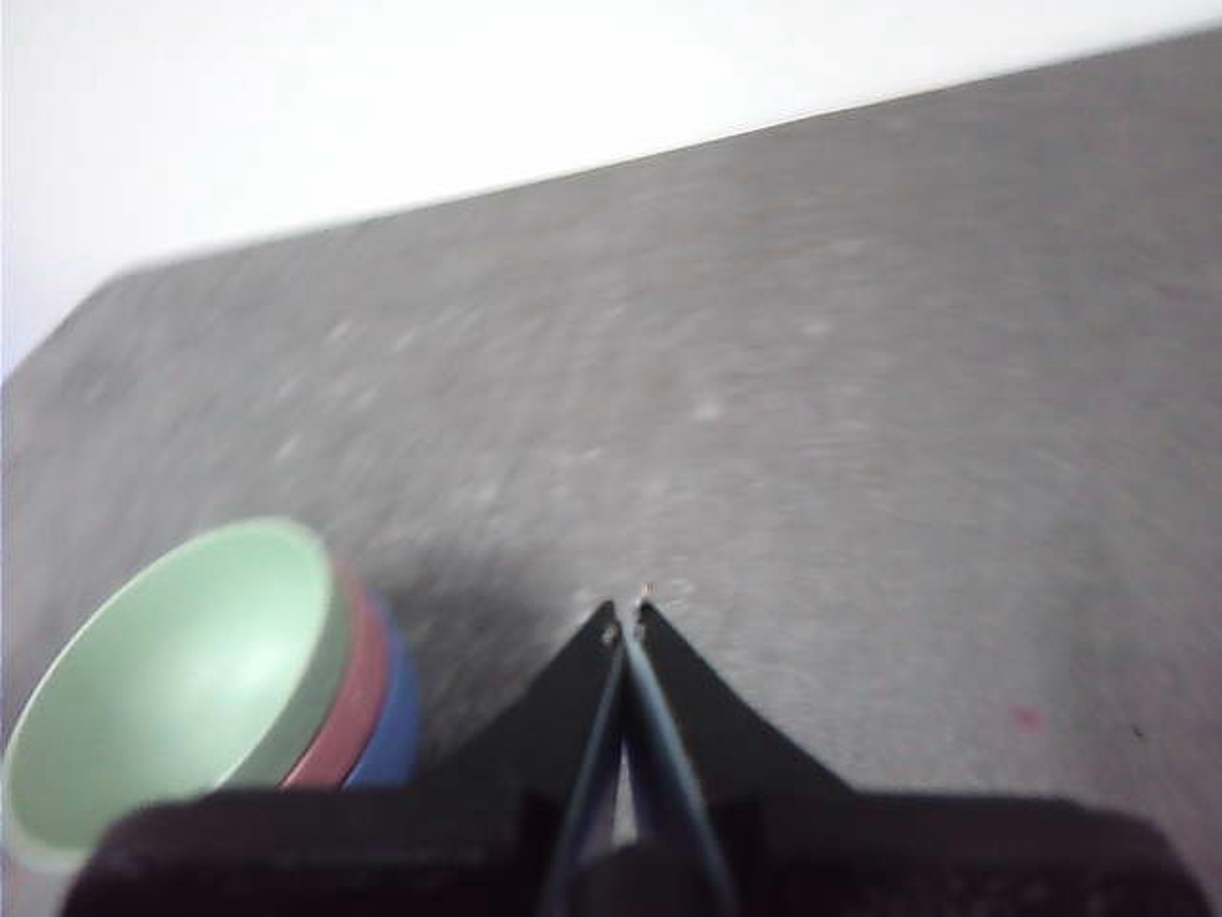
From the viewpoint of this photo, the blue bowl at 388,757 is 35.9 centimeters away.
